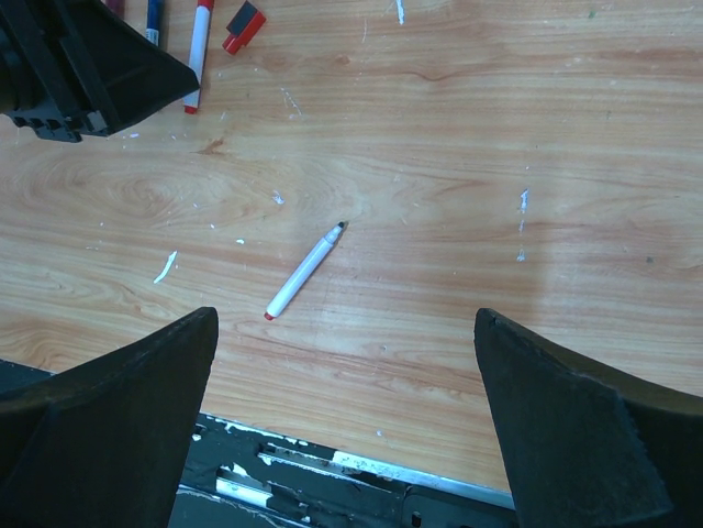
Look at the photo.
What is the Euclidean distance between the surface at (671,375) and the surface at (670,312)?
approx 3.4 cm
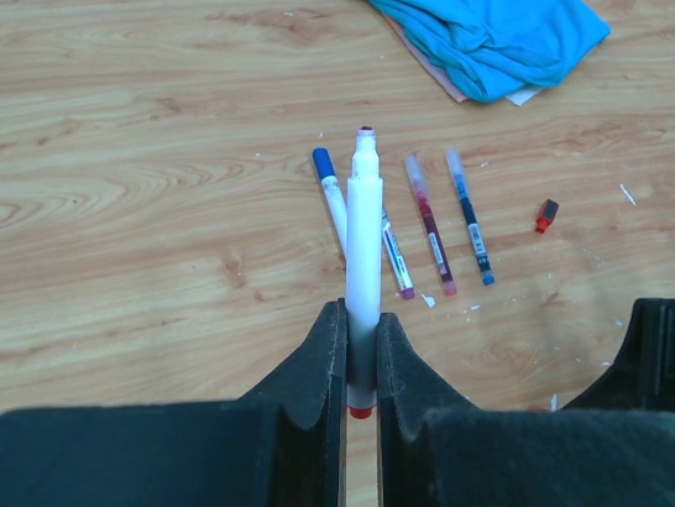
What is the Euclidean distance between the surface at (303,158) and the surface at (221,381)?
approx 21.4 cm
